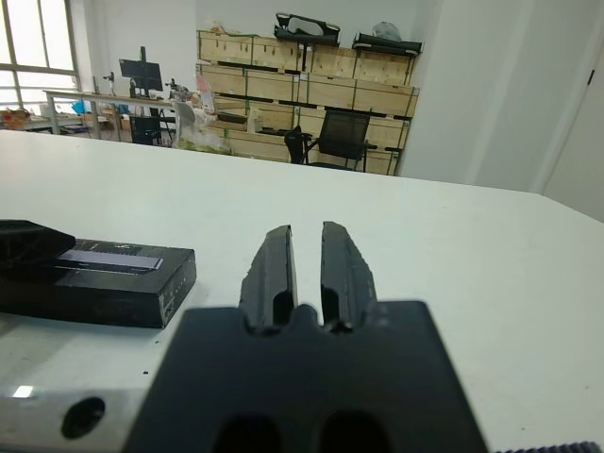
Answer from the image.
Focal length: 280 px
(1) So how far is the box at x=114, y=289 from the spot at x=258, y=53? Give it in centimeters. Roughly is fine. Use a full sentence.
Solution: The box at x=114, y=289 and the spot at x=258, y=53 sit about 297 cm from each other.
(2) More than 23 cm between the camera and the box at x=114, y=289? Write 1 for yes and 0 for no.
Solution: 0
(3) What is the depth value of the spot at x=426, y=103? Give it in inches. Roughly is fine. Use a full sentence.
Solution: Along the camera's viewing axis, the spot at x=426, y=103 is 88 in out.
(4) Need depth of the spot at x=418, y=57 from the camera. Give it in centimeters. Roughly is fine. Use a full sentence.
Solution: The spot at x=418, y=57 lies at roughly 232 cm from the camera.
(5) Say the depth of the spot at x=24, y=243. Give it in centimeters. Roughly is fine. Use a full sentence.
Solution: From the viewpoint of this photo, the spot at x=24, y=243 is 15 cm away.
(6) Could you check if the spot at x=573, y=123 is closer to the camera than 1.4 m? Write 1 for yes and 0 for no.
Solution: 0
